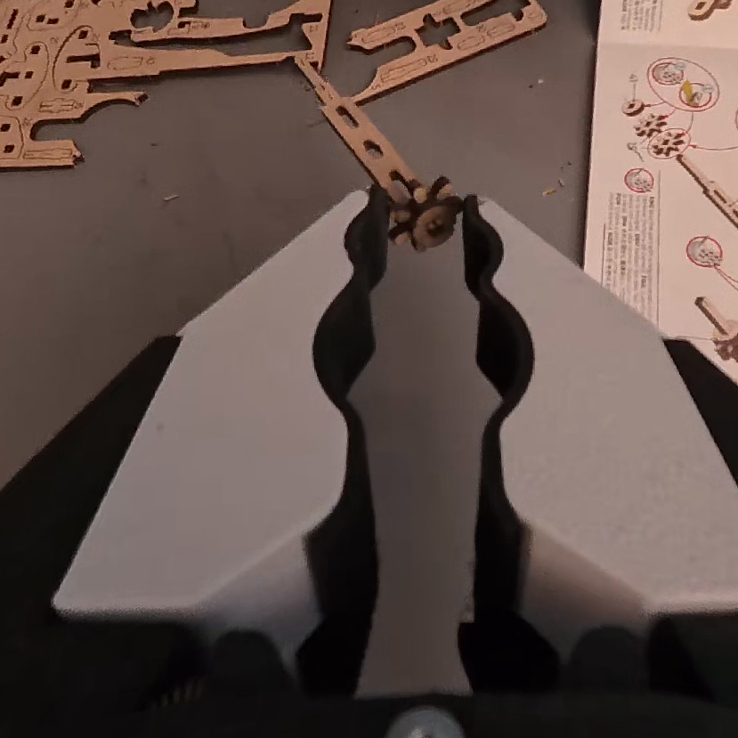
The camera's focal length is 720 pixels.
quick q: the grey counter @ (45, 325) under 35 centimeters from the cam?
yes
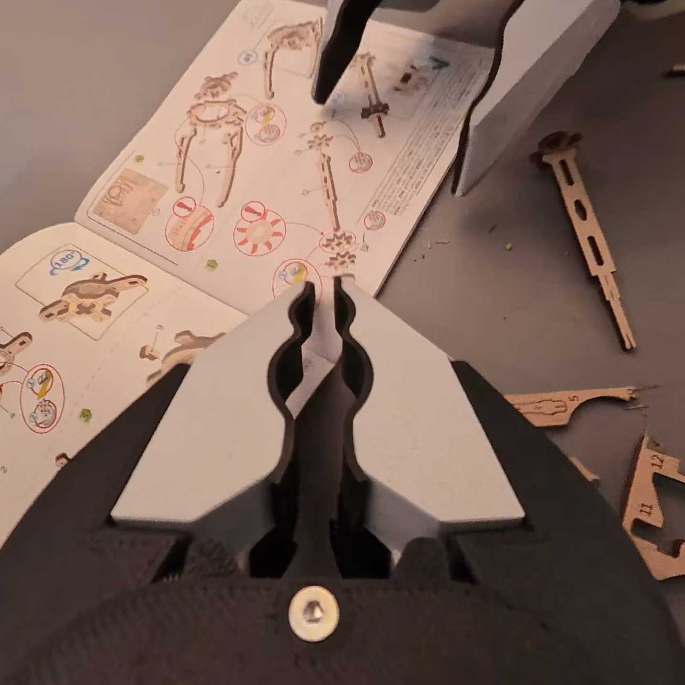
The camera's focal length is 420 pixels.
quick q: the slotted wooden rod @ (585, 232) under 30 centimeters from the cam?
yes
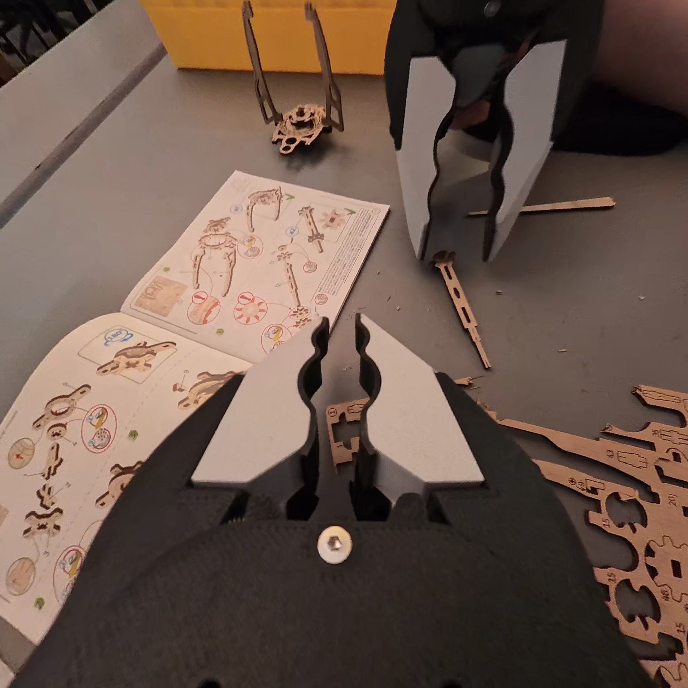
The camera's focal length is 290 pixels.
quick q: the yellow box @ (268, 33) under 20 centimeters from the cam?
no
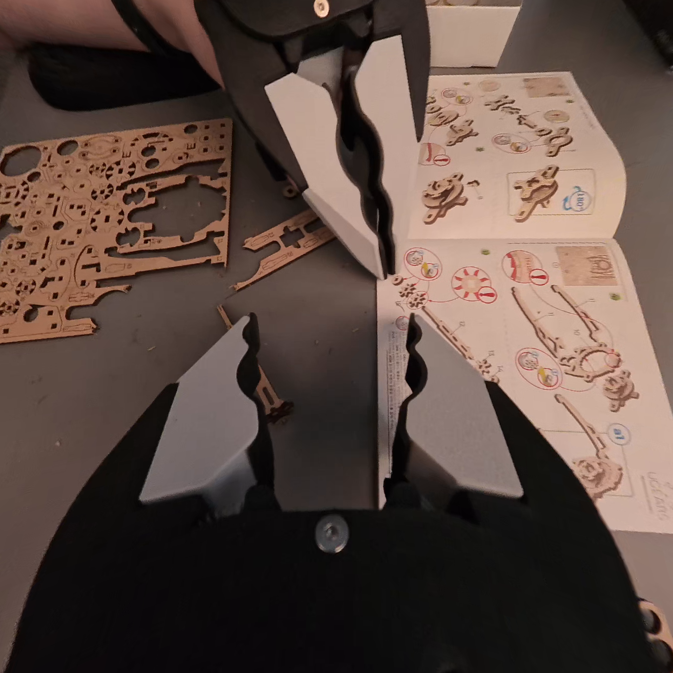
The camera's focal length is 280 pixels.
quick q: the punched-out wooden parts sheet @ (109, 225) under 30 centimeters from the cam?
yes
